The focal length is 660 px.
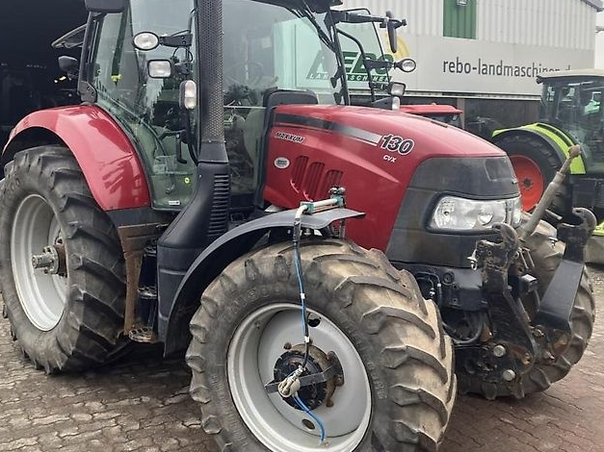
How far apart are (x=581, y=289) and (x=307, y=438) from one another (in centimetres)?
182

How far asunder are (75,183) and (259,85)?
1.21 meters

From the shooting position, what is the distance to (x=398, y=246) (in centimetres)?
309

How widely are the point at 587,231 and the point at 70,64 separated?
338 centimetres

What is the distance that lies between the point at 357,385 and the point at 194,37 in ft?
6.31

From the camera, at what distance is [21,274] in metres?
4.51

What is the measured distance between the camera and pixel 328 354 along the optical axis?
2740mm

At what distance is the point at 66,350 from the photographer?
12.4 ft

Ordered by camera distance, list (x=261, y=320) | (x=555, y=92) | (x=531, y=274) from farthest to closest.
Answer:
(x=555, y=92) → (x=531, y=274) → (x=261, y=320)

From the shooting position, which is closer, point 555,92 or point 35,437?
point 35,437

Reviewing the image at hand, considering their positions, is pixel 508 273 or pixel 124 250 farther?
pixel 124 250

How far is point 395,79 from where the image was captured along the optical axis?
12334 mm

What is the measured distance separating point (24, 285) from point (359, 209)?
2.59m

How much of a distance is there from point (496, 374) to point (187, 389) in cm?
172

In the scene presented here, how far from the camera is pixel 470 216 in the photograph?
3.03m

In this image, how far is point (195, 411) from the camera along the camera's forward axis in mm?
3570

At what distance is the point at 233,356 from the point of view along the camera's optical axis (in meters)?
2.87

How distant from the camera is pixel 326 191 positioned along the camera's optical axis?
3.31 metres

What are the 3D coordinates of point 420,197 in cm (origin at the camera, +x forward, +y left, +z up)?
(304, -54, 13)

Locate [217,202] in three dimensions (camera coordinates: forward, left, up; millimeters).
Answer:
(3343, 430, 120)

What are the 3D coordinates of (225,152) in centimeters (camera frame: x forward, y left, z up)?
(336, 39, 38)

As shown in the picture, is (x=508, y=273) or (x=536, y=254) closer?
(x=508, y=273)

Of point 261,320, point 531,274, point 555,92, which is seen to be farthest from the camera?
point 555,92
